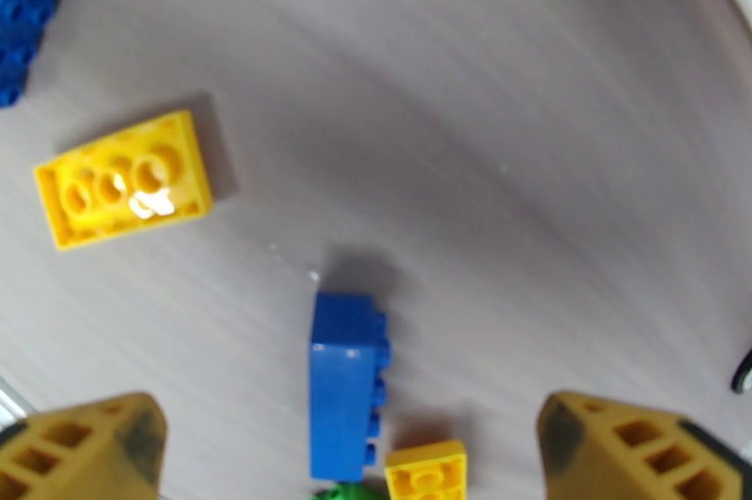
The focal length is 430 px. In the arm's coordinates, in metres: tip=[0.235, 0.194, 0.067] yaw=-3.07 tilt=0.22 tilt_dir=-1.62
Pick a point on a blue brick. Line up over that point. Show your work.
Blue brick: pixel (346, 379)
Going straight down, the gripper lands at: (363, 363)
Gap right in the picture ≈ -0.005 m
Gap up in the picture ≈ -0.007 m
Picture right, in the arm's axes = (cos(yaw), sin(yaw)) = (cos(-3.07), sin(-3.07)) = (-0.997, -0.072)
Picture up, in the arm's axes = (-sin(yaw), cos(yaw)) = (0.072, -0.997)
Move = gap right * picture right + gap up * picture up = -0.005 * (-0.997, -0.072) + (-0.007) * (0.072, -0.997) = (0.004, 0.007) m
New position = tip + move = (0.235, 0.194) + (0.004, 0.007) = (0.239, 0.201) m
Length of the move = sqrt(0.004^2 + 0.007^2) = 0.008 m
Lined up before the move (within 0.02 m)? 0.008 < 0.02, so yes
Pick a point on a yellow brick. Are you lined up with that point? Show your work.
Yellow brick: pixel (122, 177)
Going straight down, the gripper lands at: (363, 363)
Gap right in the picture ≈ -0.075 m
Gap up in the picture ≈ 0.051 m
Picture right, in the arm's axes = (cos(yaw), sin(yaw)) = (cos(-3.07), sin(-3.07)) = (-0.997, -0.072)
Picture up, in the arm's axes = (-sin(yaw), cos(yaw)) = (0.072, -0.997)
Move = gap right * picture right + gap up * picture up = -0.075 * (-0.997, -0.072) + 0.051 * (0.072, -0.997) = (0.078, -0.045) m
New position = tip + move = (0.235, 0.194) + (0.078, -0.045) = (0.313, 0.149) m
Length of the move = sqrt(0.078^2 + (-0.045)^2) = 0.090 m
Lined up (within 0.02 m)? 0.090 >= 0.02, so no
